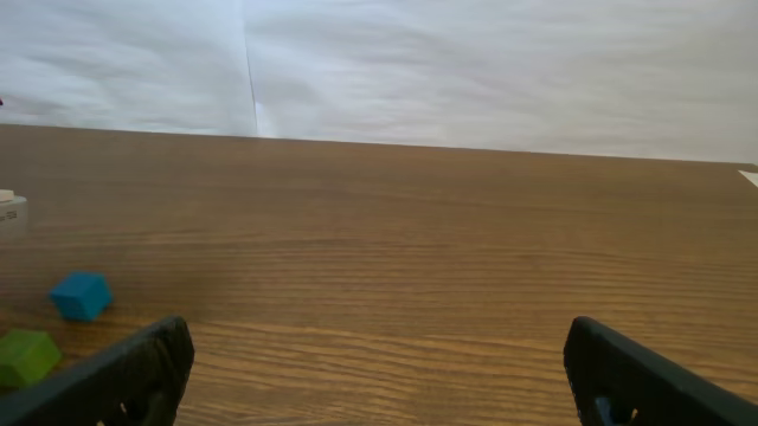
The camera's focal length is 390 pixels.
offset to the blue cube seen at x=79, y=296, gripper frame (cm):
left 23.7; down 12.4; forward 15.9
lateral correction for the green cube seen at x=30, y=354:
left
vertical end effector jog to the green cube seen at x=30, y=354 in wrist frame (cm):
down 12.7
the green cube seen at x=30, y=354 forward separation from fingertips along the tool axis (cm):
10.4
